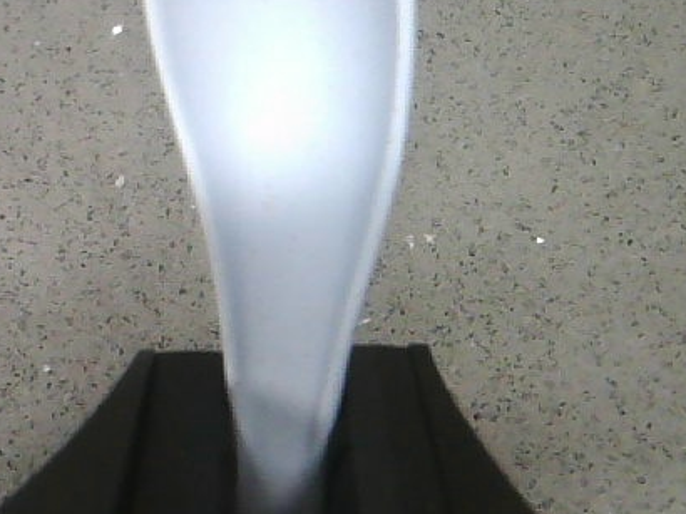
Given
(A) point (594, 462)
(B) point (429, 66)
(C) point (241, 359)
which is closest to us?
(C) point (241, 359)

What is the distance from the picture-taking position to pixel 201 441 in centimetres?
9.3

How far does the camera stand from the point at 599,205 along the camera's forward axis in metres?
0.353

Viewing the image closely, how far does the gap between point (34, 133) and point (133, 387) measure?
0.279 meters

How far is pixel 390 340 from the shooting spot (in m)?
0.329

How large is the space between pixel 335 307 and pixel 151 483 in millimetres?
30

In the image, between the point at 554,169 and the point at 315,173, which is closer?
the point at 315,173

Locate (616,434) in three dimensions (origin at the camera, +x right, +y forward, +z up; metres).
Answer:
(0.101, 0.323, -0.065)

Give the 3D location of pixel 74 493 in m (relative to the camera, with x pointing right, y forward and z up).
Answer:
(-0.025, 0.079, -0.022)

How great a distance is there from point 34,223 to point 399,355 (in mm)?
263

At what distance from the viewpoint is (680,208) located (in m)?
0.355

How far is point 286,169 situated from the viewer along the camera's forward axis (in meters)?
0.106

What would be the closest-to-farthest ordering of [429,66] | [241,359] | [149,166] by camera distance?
1. [241,359]
2. [149,166]
3. [429,66]

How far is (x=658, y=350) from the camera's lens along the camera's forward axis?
0.334 m

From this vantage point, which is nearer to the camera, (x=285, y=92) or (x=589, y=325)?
(x=285, y=92)

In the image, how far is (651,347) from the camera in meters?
0.335

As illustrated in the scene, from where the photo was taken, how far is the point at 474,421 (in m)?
0.321

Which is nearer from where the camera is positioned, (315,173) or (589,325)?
(315,173)

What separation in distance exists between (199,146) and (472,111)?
0.278 meters

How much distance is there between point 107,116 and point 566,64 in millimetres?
205

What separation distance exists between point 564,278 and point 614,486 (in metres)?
0.079

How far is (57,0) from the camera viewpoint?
14.55 inches

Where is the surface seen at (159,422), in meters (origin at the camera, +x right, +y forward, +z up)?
(-0.021, 0.095, -0.019)
